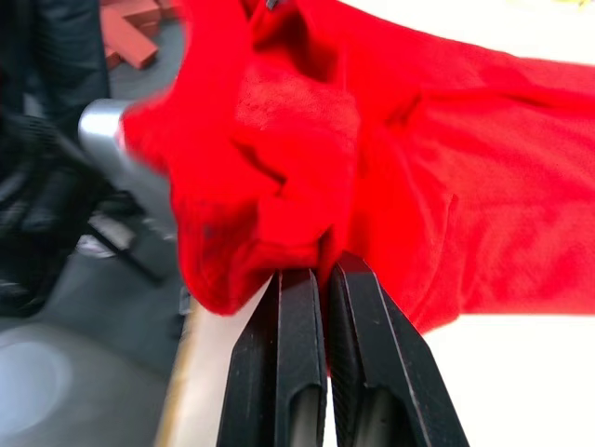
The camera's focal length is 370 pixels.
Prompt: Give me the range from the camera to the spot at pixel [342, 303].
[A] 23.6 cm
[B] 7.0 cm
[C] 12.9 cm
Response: B

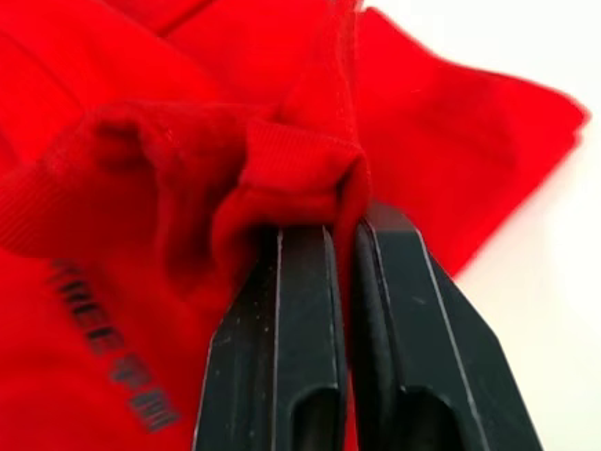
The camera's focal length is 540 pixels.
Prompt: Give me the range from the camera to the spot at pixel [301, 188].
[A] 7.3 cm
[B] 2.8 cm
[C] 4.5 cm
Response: A

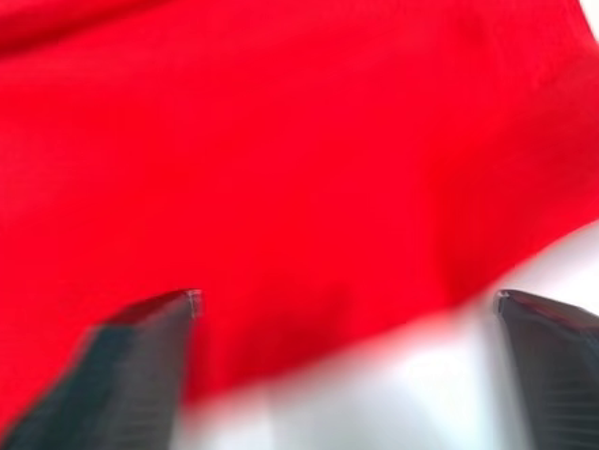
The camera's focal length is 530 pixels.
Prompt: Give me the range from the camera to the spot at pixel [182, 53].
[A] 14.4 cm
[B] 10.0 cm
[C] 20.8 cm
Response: A

